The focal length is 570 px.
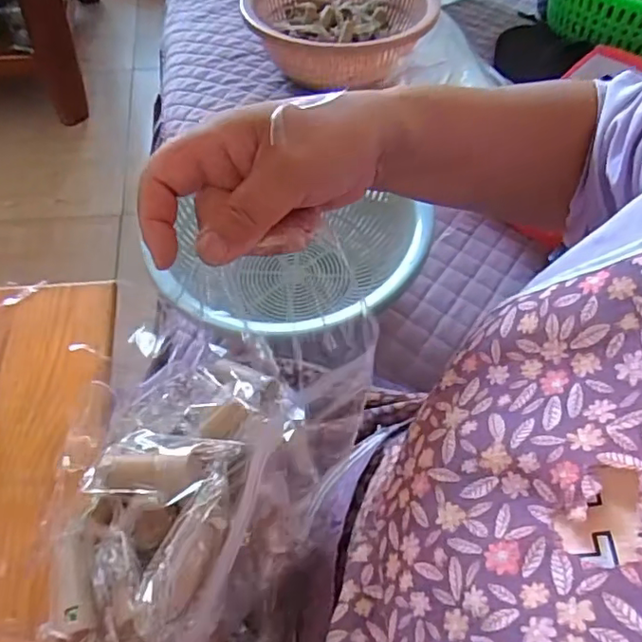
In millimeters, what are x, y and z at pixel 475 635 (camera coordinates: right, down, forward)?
(53, 109, 208)

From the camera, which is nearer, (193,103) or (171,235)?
(171,235)

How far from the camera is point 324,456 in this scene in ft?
1.53

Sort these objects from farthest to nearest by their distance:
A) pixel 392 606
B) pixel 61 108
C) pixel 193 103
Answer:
1. pixel 61 108
2. pixel 193 103
3. pixel 392 606

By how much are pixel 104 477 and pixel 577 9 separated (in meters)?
1.03

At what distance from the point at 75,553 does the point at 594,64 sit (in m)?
0.83

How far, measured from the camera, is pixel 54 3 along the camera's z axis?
1.18m

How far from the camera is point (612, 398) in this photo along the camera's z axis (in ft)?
0.71

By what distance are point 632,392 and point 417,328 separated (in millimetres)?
420

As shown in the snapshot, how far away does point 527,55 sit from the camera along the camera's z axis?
35.53 inches

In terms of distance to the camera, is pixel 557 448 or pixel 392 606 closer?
pixel 557 448

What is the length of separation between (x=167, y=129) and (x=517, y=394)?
2.488 feet

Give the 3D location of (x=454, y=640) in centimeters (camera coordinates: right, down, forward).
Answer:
(4.7, 11.3, 21.3)

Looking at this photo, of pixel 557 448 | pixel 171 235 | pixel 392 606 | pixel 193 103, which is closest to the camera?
pixel 557 448

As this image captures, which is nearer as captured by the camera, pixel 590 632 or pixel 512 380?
pixel 590 632

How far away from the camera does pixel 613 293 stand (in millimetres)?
221

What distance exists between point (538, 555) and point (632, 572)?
0.096 ft

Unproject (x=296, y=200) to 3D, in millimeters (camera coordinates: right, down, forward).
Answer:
(-12, -58, 267)

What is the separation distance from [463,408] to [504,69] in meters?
0.80

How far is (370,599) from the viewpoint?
27.7 centimetres

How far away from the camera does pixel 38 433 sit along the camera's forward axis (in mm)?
449

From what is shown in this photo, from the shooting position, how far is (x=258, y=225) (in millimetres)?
264

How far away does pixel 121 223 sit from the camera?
1.26m
